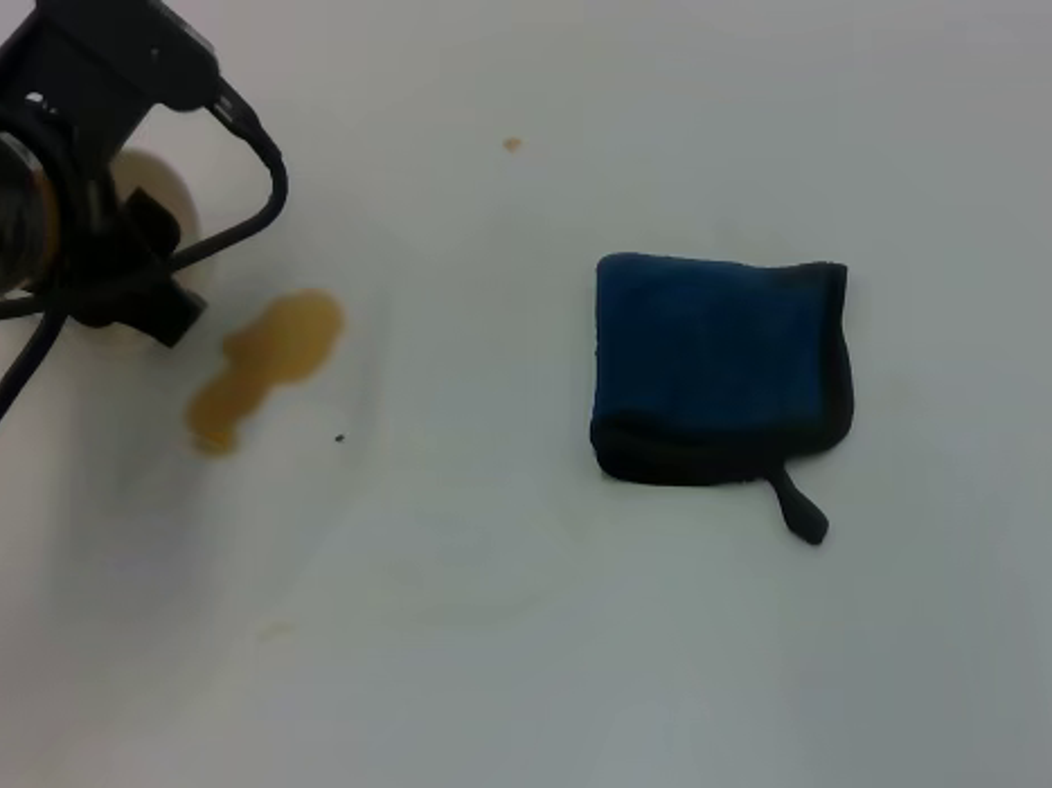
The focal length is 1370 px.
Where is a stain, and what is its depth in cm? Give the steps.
Position in the image: (287, 343)
Opposite edges: (191, 431), (330, 296)
Size in the image = sqrt((330 - 191)^2 + (431 - 296)^2) = 194 px
True size ≈ 9.1 cm
Depth = focal length * true size / size in the image = 1370 * 9.1 / 194 = 64.3 cm
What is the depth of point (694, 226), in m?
0.652
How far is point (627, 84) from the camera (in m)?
0.710
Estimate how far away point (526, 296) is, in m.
0.634
